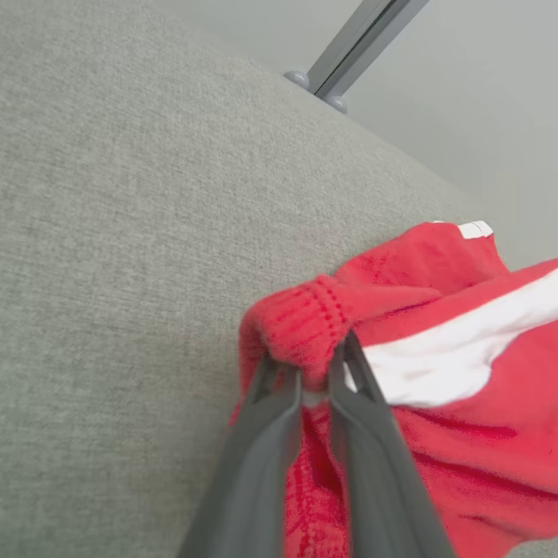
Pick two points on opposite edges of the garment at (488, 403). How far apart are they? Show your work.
Physical size: about 16.5 cm
Edge pixels: (426, 223), (535, 539)
Apparent size = sqrt((535 - 426)^2 + (539 - 223)^2) = 334 px
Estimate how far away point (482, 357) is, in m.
0.159
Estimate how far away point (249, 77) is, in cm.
26.3
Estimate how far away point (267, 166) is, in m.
0.227
